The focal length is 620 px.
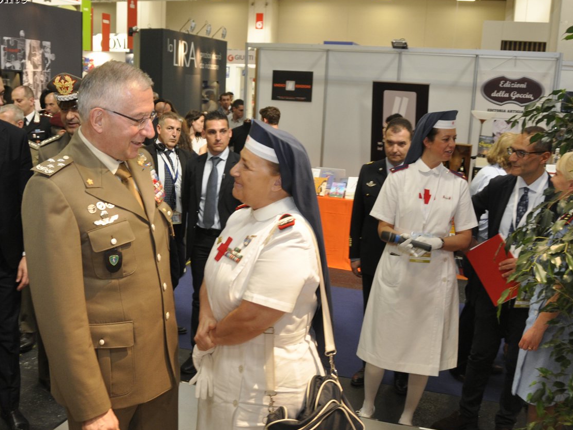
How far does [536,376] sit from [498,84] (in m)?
6.01

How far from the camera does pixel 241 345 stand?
2069 millimetres

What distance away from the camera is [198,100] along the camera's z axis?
15772 mm

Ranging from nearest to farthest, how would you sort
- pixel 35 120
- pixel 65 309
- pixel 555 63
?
pixel 65 309, pixel 35 120, pixel 555 63

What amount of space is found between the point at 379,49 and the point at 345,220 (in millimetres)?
2582

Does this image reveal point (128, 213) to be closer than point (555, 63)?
Yes

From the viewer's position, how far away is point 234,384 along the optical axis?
2065 millimetres

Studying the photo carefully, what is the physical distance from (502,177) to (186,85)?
40.4 ft

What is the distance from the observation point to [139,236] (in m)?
2.00

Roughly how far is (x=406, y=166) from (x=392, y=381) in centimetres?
168

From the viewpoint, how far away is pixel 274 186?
207cm

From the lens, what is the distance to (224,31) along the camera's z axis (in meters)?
21.3

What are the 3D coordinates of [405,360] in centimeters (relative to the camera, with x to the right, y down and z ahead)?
(65, 80, 344)

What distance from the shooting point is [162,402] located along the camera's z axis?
2143 mm

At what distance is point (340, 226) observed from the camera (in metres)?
7.25

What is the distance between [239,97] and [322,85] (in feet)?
41.7

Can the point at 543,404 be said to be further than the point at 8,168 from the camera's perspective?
No

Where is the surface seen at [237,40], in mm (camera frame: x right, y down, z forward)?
(-1927, -6791, 24308)

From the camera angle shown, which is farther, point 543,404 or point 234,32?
point 234,32

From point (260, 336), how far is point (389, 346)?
1.61 metres

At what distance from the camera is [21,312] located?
478cm

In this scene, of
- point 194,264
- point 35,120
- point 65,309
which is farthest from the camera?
point 35,120

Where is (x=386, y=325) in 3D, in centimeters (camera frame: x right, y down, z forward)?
(55, 61, 346)
